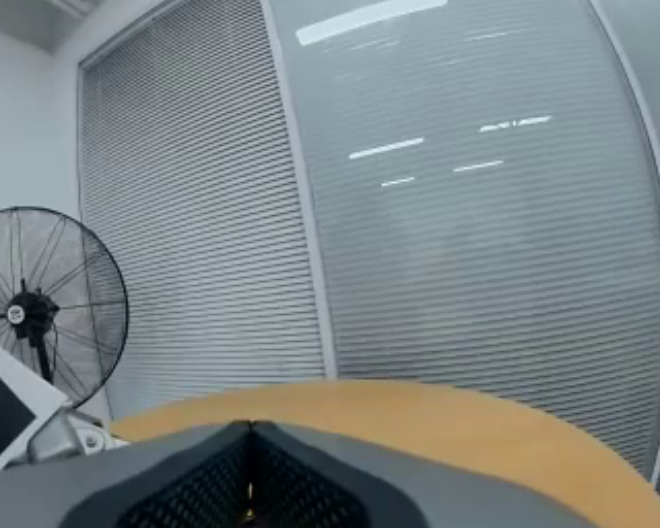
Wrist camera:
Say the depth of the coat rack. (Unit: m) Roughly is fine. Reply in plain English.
I can't find the coat rack in this picture.
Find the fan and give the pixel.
(27, 310)
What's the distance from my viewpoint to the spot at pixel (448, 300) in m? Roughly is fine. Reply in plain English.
Looking through the camera, the spot at pixel (448, 300) is about 0.88 m away.
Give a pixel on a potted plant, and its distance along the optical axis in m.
I can't answer that: there isn't a potted plant in the photo.
